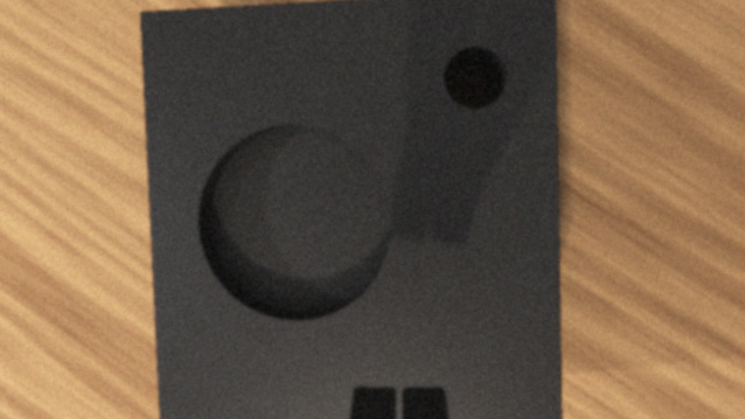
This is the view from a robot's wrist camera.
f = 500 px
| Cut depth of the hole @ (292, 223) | 0.7cm |
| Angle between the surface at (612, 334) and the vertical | 90 deg |
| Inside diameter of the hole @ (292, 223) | 5.1cm |
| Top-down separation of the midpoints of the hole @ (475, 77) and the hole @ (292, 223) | 5.9cm |
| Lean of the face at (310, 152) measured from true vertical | 90 deg |
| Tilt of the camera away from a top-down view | 10 deg |
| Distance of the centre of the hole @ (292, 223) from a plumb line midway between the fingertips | 4.4cm |
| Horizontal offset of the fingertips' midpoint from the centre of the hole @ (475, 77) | 7.1cm |
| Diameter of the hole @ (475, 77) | 1.5cm |
